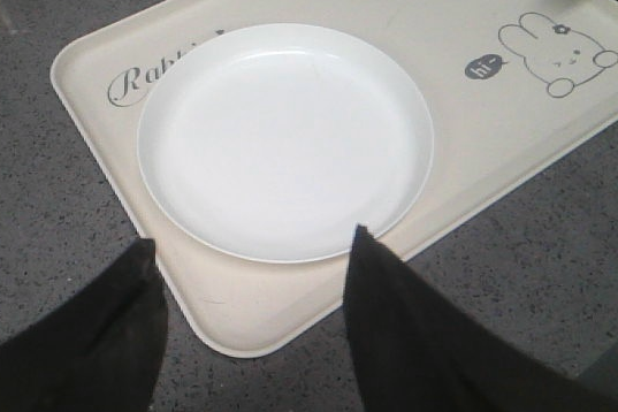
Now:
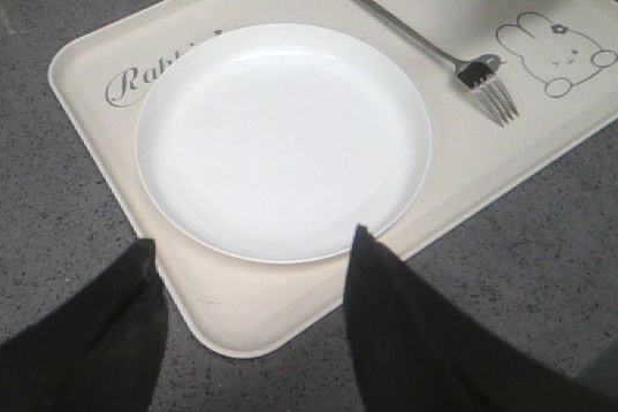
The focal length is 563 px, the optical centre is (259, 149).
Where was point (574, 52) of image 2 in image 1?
[577, 52]
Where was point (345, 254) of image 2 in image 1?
[346, 254]
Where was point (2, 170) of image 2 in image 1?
[4, 170]
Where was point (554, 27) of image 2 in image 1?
[556, 27]
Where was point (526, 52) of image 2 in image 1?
[528, 52]
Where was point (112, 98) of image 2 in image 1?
[114, 98]
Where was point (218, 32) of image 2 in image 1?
[220, 32]
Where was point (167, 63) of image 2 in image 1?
[169, 63]
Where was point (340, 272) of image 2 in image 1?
[341, 272]
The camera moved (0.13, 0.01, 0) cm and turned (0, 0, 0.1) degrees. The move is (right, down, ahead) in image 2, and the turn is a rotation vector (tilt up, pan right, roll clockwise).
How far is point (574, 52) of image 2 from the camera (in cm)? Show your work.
Same point in image 1: (577, 52)
Lens distortion: small
Corrected for the turn = (577, 52) rotated by (0, 0, -0.1) degrees = (577, 51)
Shift in x = 577 − 574 = 3 px, too small to triangulate
Depth ≈ 40.0 cm
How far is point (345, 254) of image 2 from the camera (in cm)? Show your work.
Same point in image 1: (346, 254)
Lens distortion: small
Corrected for the turn = (346, 254) rotated by (0, 0, -0.1) degrees = (346, 254)
Shift in x = 346 − 345 = 1 px, too small to triangulate
Depth ≈ 32.4 cm
